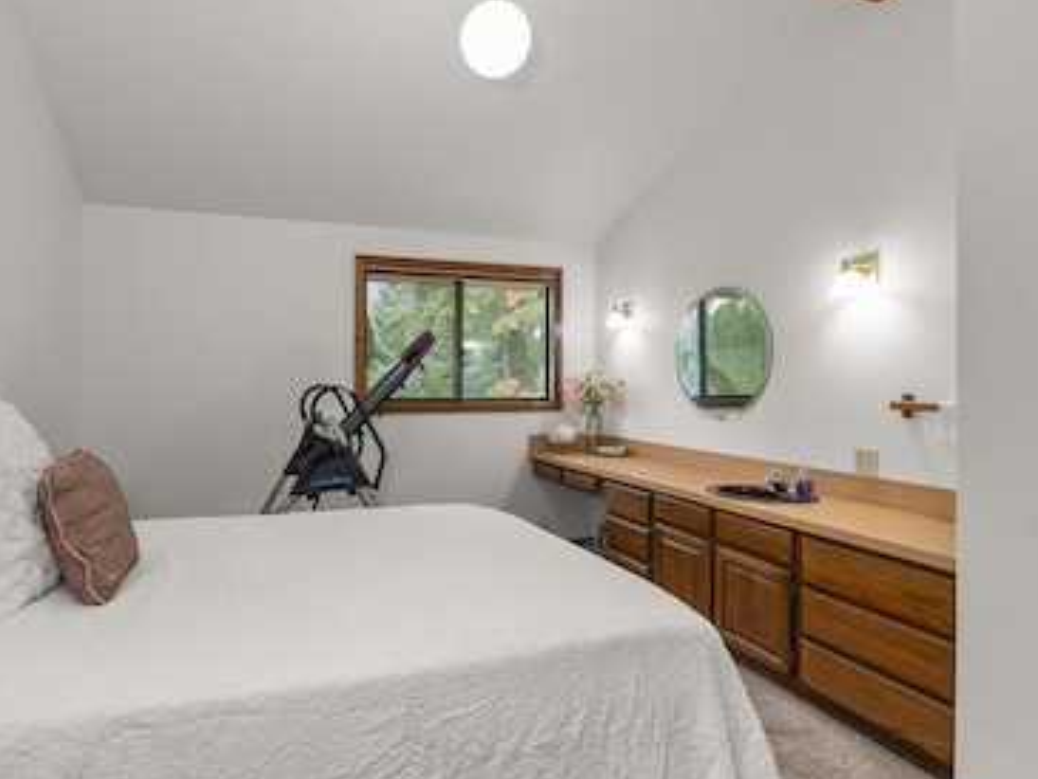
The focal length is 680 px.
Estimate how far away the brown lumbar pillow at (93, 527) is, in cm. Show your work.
Opposite edges: (65, 454), (111, 600)
Real span ≈ 36.7 cm
Span in pixels = sqrt((111 - 65)^2 + (600 - 454)^2) = 153 px
Depth = focal length * real span / span in pixels = 680 * 36.7 / 153 = 163.1 cm
